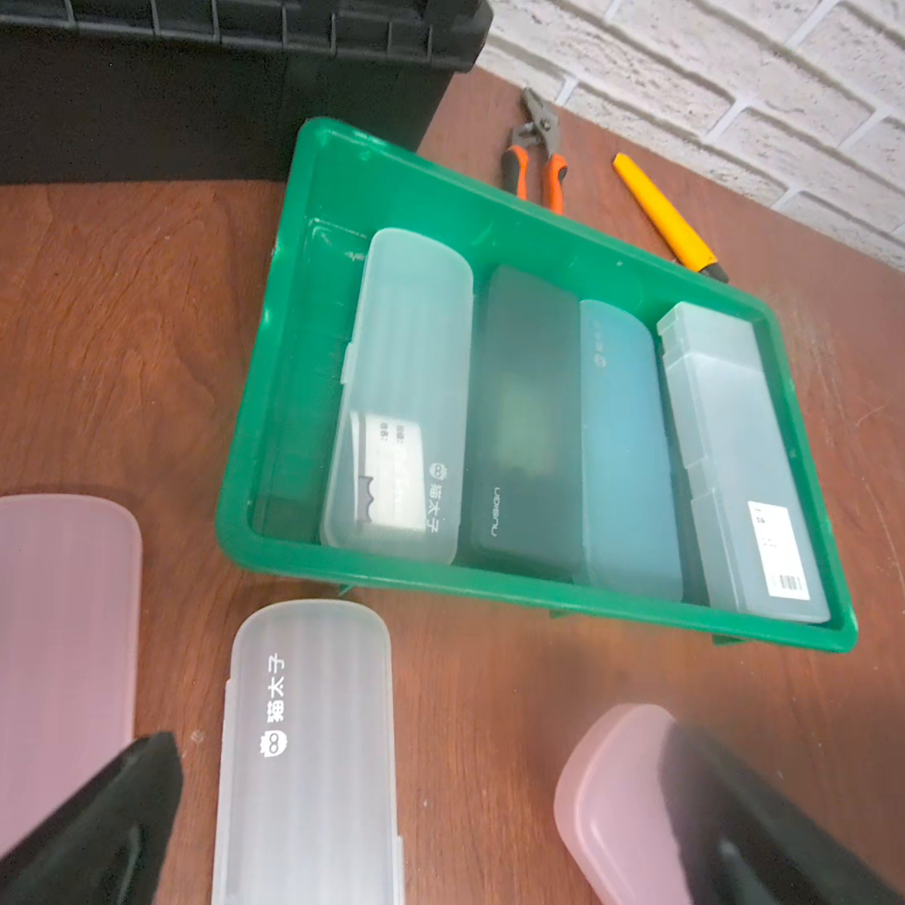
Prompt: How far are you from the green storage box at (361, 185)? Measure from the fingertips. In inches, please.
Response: 12.4

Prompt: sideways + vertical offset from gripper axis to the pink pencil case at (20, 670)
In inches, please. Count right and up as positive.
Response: -6.2, -2.9

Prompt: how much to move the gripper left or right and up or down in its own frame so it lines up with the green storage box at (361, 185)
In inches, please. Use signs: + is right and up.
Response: -1.6, 3.2

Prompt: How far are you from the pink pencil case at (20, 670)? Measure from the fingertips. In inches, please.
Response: 7.6

